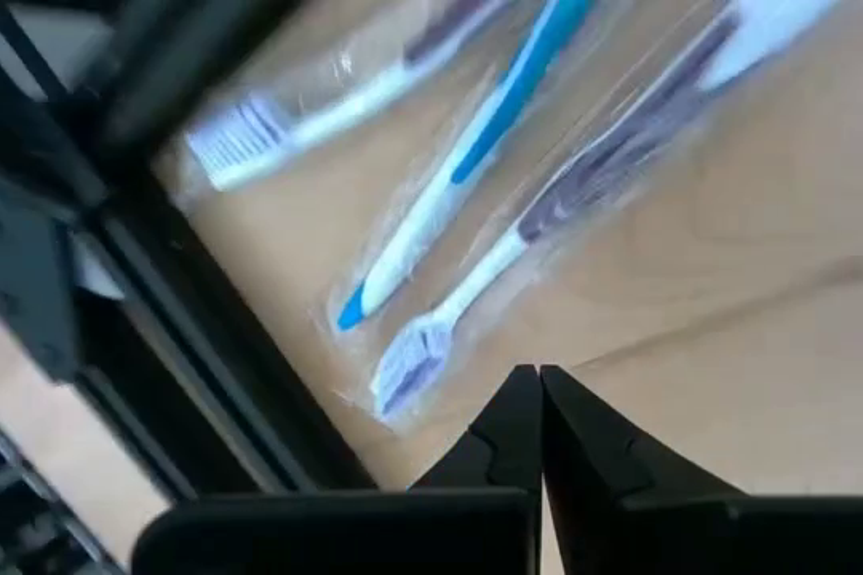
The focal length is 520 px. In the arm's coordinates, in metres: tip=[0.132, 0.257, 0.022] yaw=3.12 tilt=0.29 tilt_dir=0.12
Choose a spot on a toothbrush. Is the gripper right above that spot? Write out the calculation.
Toothbrush: pixel (743, 37)
Going straight down, the gripper lands at: (559, 318)
Offset right in the picture ≈ 0.034 m
Offset up in the picture ≈ 0.068 m
Picture right, in the arm's axes = (cos(yaw), sin(yaw)) = (cos(3.12), sin(3.12)) = (-1.000, 0.022)
Picture up, in the arm's axes = (-sin(yaw), cos(yaw)) = (-0.022, -1.000)
Move = offset right × picture right + offset up × picture up = 0.034 × (-1.000, 0.022) + 0.068 × (-0.022, -1.000) = (-0.035, -0.067) m
Goal = tip + move = (0.132, 0.257) + (-0.035, -0.067) = (0.097, 0.190) m
Distance to move = √((-0.035)² + (-0.067)²) = 0.076 m
Lined up (within 0.02 m)? 0.076 ≥ 0.02, so no
